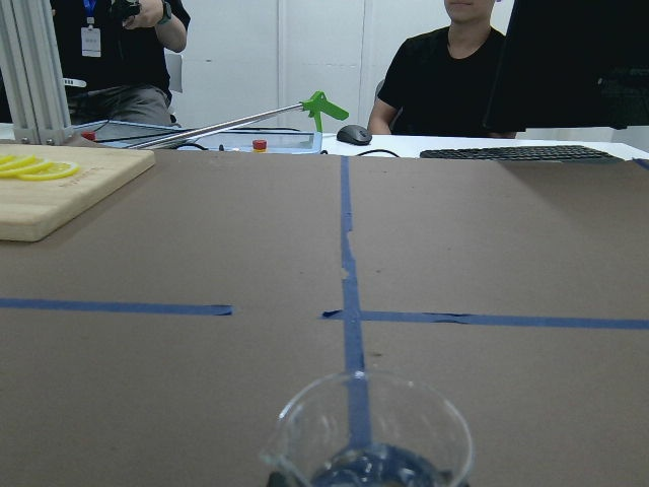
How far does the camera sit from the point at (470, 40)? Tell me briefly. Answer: Somewhere near 144.7 cm.
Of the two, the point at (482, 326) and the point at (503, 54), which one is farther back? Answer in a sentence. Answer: The point at (503, 54), it's more distant.
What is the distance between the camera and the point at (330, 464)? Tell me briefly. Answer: 18.1 cm, roughly.
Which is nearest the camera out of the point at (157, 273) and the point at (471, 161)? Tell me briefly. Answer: Closer: the point at (157, 273)
